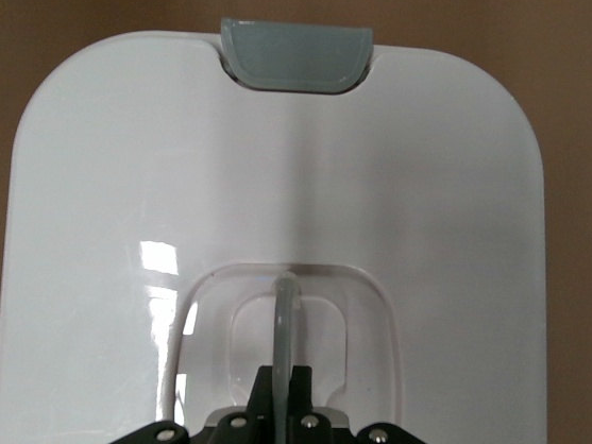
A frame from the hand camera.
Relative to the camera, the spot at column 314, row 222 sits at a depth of 7.3 in.
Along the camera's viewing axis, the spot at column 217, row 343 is 7.3 in out.
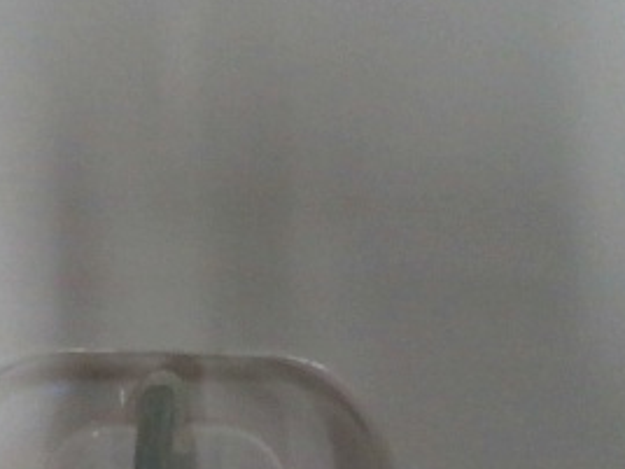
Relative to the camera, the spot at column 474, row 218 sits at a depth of 7.6 in.
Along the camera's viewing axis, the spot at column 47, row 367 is 6.8 in out.
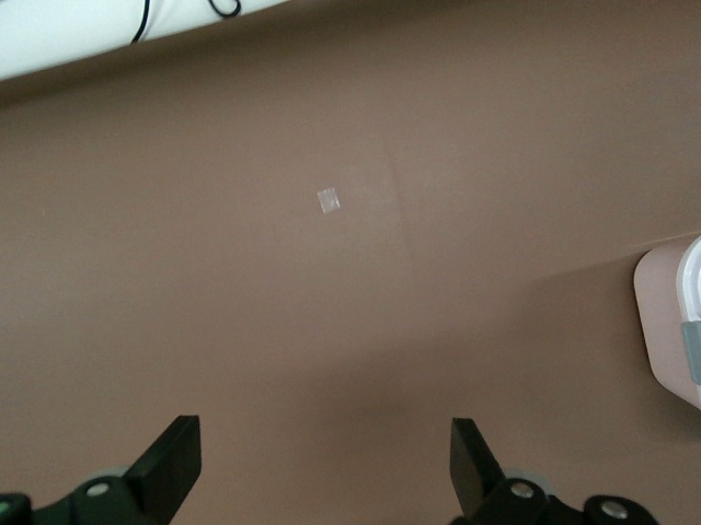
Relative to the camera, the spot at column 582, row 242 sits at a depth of 21.7 in.
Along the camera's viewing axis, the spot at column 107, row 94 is 23.0 in out.
